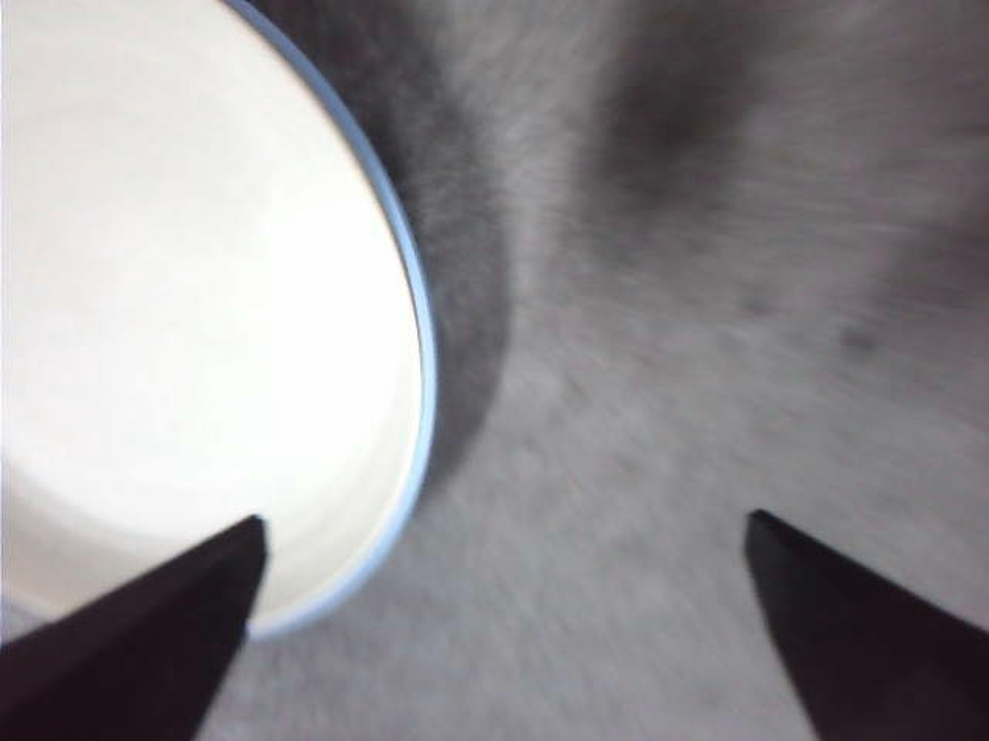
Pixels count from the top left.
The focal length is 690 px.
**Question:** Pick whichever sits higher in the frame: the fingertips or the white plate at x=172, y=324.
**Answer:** The white plate at x=172, y=324.

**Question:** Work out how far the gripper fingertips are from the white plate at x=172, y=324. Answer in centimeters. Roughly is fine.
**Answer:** About 14 cm.

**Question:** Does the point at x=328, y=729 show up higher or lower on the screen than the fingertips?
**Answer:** Lower.

